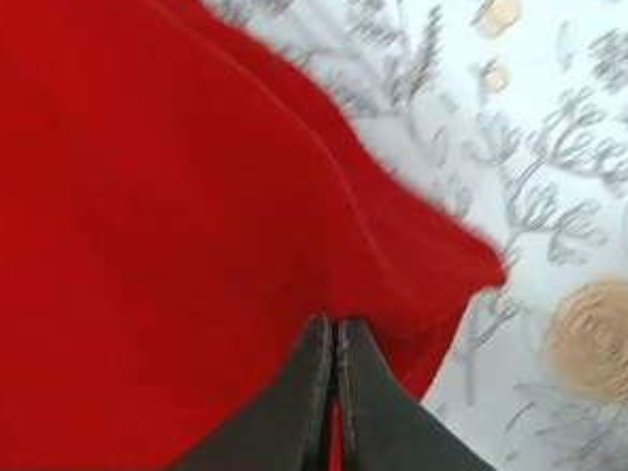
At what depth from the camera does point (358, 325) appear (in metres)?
0.14

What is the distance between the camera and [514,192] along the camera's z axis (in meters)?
0.25

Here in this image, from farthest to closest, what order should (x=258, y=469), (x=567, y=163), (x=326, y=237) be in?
(x=567, y=163) → (x=326, y=237) → (x=258, y=469)

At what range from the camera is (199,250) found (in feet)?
0.77

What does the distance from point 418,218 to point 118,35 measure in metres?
0.10

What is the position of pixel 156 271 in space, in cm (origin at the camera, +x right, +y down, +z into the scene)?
(-4.5, 1.0, 24.4)

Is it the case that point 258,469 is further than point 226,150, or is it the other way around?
point 226,150

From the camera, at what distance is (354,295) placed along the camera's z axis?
0.20m

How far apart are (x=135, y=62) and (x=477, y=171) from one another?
105 mm

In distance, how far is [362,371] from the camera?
0.11 m

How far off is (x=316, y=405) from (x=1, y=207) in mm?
176

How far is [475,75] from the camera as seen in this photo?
0.25m

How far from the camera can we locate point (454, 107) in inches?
9.79

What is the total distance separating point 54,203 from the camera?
0.813ft

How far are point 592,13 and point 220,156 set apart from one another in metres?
0.12

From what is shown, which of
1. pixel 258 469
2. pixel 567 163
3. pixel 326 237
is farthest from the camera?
pixel 567 163

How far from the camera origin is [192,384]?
0.25 meters

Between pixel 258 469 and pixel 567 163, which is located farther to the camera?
pixel 567 163

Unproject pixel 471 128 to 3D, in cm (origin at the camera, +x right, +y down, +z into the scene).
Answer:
(4.7, -3.2, 25.0)

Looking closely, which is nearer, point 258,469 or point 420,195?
point 258,469

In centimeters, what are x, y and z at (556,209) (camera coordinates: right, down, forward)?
(7.4, -0.8, 25.3)

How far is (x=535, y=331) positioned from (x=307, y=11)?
0.12 metres

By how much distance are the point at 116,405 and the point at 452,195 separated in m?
0.12
